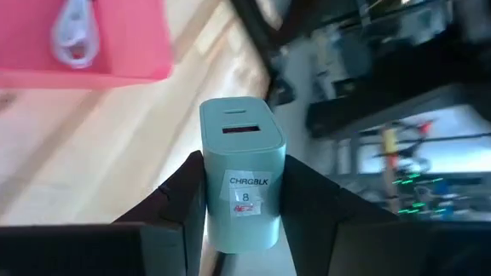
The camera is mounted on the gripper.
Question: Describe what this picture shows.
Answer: A black gripper holds a pale-blue block with a slot and a label reading "CHRGBLK 8", with a pink container on a light wood-look surface and dark equipment blurred behind it.

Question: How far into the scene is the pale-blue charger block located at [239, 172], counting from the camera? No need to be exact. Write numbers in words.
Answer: eight centimetres

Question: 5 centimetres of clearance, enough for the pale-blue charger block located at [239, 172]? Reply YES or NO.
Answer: YES

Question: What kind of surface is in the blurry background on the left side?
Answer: A light wood-look surface

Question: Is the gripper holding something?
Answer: Yes, there is an object held between its black fingers.

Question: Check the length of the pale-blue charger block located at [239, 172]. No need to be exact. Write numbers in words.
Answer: six centimetres

